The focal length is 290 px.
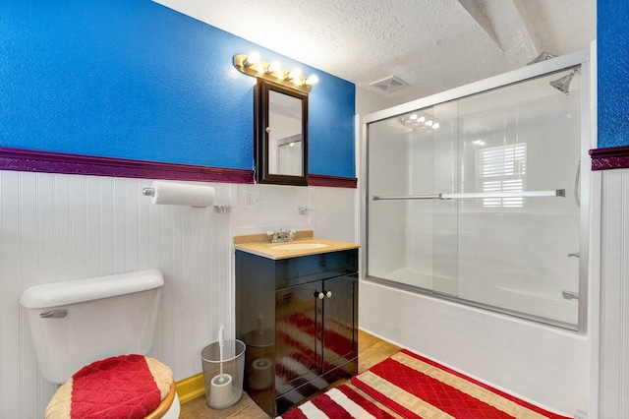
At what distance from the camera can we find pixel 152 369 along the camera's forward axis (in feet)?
3.73

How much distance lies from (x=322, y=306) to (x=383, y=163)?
1676 mm

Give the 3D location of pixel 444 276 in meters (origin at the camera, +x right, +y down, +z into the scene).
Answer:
(1.08, 0.56, 2.37)

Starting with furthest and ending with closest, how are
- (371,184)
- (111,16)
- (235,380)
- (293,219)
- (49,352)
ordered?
(371,184) → (293,219) → (235,380) → (111,16) → (49,352)

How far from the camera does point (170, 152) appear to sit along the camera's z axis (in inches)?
63.2

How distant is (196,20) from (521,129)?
253cm

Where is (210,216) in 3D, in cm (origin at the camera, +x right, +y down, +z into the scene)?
(-64, 5, 175)

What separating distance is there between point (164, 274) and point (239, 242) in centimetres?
46

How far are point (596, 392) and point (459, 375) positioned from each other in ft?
2.38

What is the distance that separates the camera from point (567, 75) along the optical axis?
163 cm

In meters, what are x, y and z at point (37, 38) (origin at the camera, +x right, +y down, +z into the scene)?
(-1.21, -0.75, 1.25)

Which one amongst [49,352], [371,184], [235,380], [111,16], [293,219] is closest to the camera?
[49,352]

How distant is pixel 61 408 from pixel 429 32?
2.54m

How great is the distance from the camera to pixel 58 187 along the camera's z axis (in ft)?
4.23

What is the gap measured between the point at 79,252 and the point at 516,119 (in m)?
3.09

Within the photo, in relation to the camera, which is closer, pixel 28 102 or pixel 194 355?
pixel 28 102

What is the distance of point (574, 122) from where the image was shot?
2057 millimetres

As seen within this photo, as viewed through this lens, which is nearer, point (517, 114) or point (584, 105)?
point (584, 105)

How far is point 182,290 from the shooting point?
1.65m

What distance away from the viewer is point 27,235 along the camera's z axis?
1.22 m

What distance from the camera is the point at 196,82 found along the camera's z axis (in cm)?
170

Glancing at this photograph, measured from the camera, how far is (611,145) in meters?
1.26

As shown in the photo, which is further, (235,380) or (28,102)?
(235,380)
